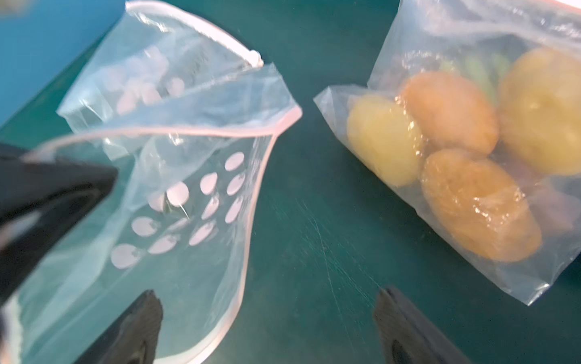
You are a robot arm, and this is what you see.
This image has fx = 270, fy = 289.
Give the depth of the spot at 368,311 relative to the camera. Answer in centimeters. 25.3
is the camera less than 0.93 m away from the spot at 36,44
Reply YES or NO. YES
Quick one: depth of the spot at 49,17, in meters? 0.383
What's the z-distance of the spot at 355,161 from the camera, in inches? 11.8
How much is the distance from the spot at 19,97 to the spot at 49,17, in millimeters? 136
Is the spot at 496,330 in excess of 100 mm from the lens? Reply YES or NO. YES
